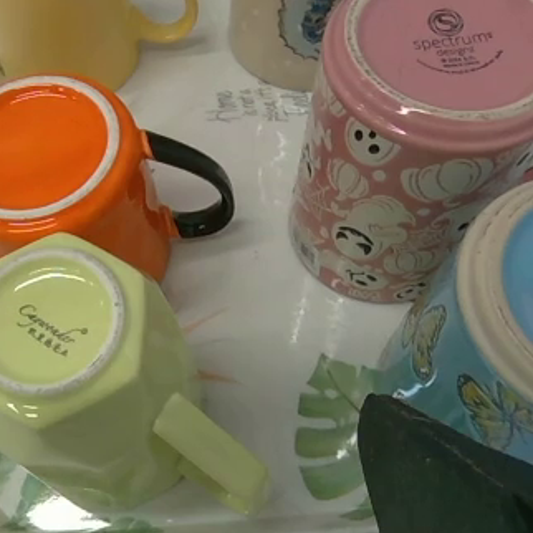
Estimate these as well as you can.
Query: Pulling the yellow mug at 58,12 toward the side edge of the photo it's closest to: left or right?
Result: left
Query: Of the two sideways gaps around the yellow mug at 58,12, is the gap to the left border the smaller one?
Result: yes
